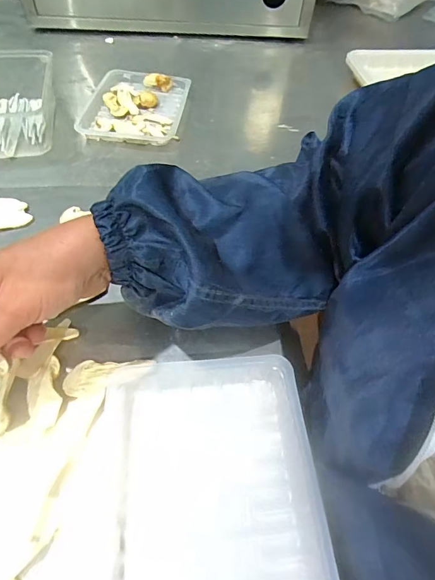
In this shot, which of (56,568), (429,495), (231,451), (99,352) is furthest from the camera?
(99,352)

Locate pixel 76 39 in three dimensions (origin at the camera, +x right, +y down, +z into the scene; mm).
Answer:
(-267, -475, 693)

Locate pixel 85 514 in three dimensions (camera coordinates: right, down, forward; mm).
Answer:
(-87, 147, 281)

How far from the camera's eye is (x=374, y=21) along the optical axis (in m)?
0.822

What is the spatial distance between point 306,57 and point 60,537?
818 millimetres

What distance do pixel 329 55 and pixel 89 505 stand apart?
81.5cm

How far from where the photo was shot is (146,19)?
67.8 centimetres

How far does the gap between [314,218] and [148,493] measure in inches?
9.19

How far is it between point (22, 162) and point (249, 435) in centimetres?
42.4

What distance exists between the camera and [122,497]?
287mm

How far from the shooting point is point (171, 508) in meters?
0.285

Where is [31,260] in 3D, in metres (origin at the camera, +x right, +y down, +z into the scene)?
(-0.119, -0.020, 0.253)

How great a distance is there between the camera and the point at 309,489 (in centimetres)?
28.0

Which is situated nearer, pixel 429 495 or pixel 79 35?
pixel 429 495

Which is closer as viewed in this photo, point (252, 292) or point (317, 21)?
point (252, 292)

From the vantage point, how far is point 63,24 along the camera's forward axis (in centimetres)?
68.0

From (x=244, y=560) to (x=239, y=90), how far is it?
0.675 meters

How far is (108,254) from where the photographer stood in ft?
0.869

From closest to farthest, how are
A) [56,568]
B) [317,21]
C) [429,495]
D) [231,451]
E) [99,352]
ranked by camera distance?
[429,495]
[56,568]
[231,451]
[99,352]
[317,21]

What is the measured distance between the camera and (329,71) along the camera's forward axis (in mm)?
684

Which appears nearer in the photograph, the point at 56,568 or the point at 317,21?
the point at 56,568

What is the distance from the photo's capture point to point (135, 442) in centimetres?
30.7

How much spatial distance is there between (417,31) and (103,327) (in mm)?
928
